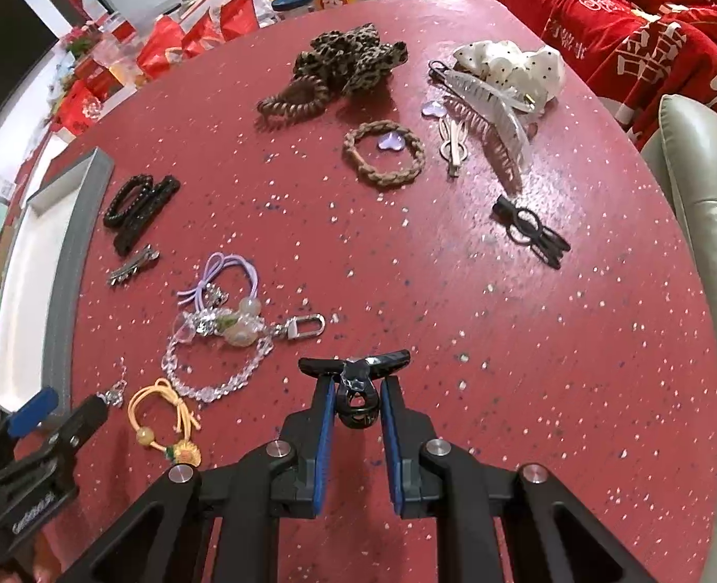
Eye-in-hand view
Q: By what amount is the leopard scrunchie at (348, 62) deeper than the point at (560, 228), in cm?
A: 3.5 cm
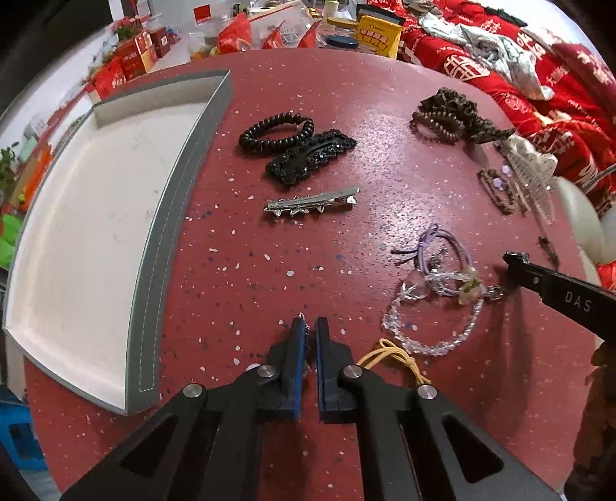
Q: By what amount is the point at (305, 83) deeper than the point at (138, 401), in cm?
A: 13.4 cm
